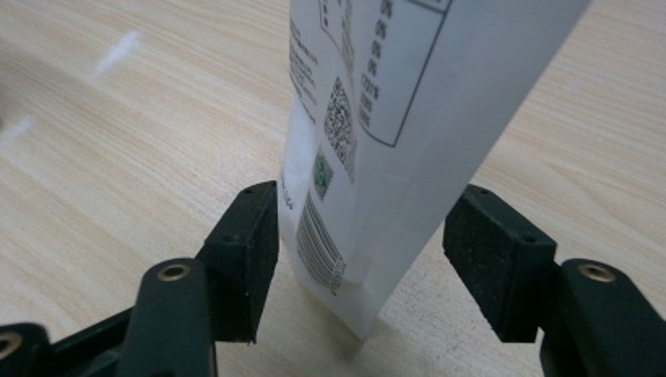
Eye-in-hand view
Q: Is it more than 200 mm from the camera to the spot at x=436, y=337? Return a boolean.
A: False
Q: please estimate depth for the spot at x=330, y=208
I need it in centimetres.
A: 7.3 cm from the camera.
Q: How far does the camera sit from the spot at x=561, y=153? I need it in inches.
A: Close to 7.5 in.
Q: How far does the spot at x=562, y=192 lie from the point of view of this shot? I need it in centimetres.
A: The camera is 17.3 cm from the spot at x=562, y=192.
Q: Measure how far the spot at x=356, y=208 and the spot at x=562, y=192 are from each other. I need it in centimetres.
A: Estimated: 15.5 cm.
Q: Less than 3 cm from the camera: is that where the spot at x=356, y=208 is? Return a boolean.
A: False
